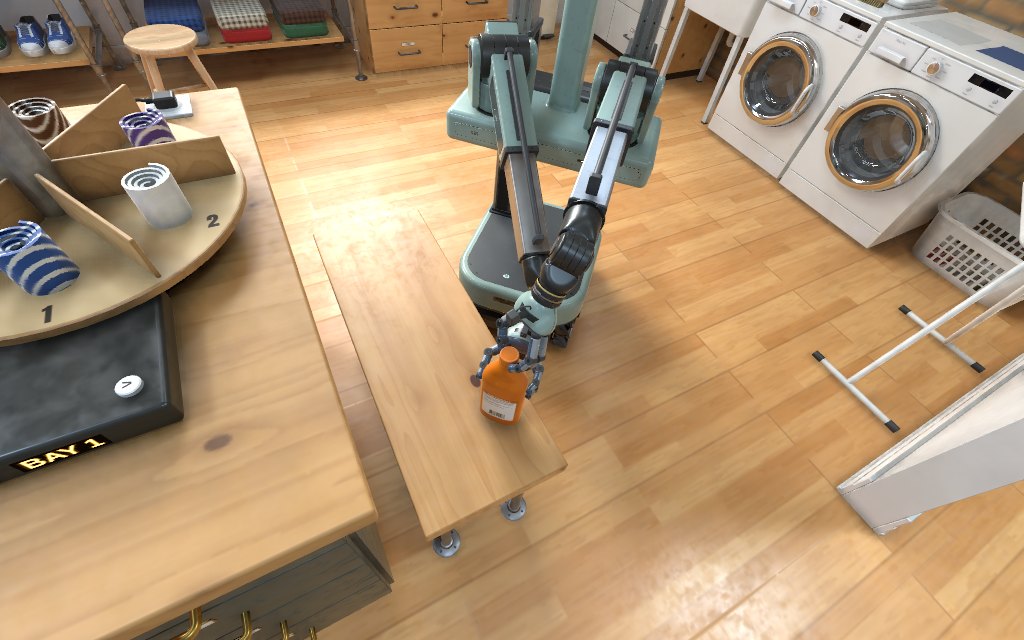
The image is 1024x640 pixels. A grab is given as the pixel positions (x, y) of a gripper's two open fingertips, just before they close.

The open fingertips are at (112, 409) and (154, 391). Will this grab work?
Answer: No

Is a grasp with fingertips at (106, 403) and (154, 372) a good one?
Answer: Yes

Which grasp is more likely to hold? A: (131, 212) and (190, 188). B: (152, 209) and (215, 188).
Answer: A

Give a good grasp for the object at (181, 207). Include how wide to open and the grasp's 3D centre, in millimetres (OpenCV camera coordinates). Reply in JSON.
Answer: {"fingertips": [[125, 205], [187, 185]], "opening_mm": 79, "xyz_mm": [-506, -178, 633]}

